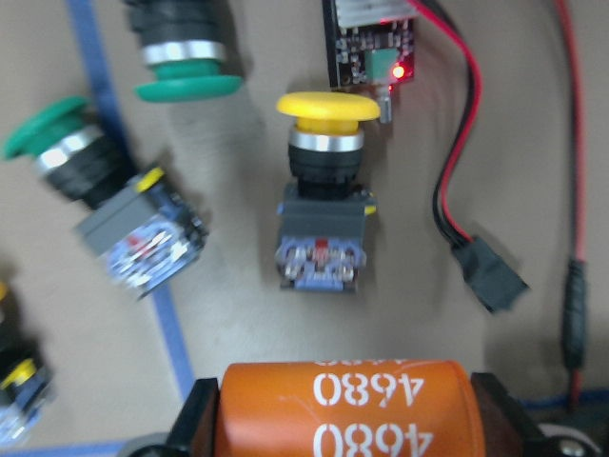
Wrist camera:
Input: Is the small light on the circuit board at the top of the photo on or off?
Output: The small light is on and glowing red.
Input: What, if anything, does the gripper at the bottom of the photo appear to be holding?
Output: An orange cylinder with white numbers
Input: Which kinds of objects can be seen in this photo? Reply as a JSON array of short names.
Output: ["green push buttons", "yellow push buttons", "circuit board", "red and black wires", "black connector", "orange cylinder", "blue tape lines"]
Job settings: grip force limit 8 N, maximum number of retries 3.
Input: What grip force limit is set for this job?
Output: 8 N
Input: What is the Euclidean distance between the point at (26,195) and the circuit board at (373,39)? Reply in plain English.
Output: The distance from the point at (26,195) to the circuit board at (373,39) is 165 millimetres.
